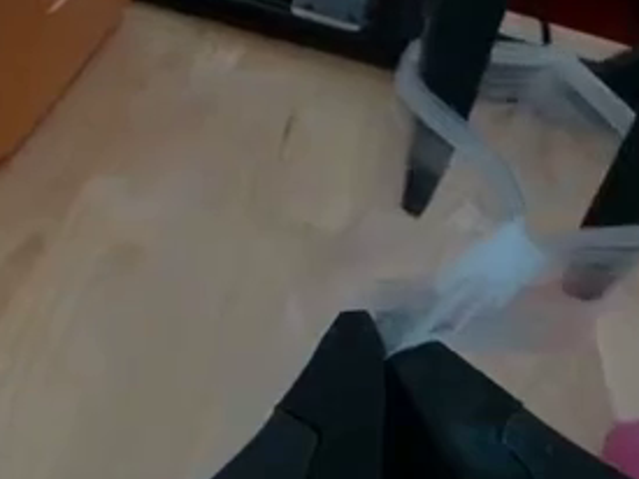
How far is the spot at pixel (303, 289) from where the picture was taken? Report lengths in cm. A rough figure will do.
Answer:
35 cm from the camera.
Depth check: which is nearer the camera, the spot at pixel (163, 275) or the spot at pixel (540, 259)?
Answer:
It looks like the spot at pixel (540, 259) is nearer.
Is the spot at pixel (89, 189) more than 80 cm from where the picture was taken?
Answer:
no
How far does the spot at pixel (368, 408) lie from the point of view of this shot? Report lengths in cm. A rough figure will do.
Answer:
7 cm, roughly.
